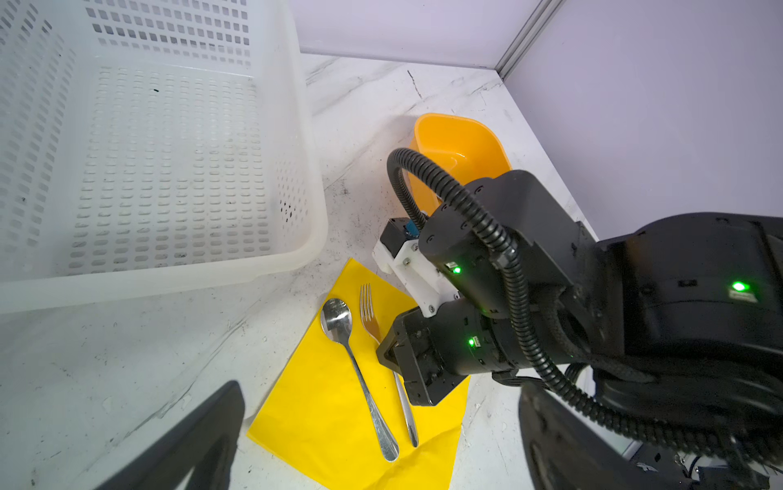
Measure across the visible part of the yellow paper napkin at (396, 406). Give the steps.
True span: about 20.0 cm
Opposite edges: (297, 348), (457, 443)
Span in pixels = sqrt((457 - 297)^2 + (443 - 348)^2) = 186 px
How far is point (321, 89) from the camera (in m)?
0.45
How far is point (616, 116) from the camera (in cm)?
55.0
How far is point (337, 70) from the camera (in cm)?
48.0
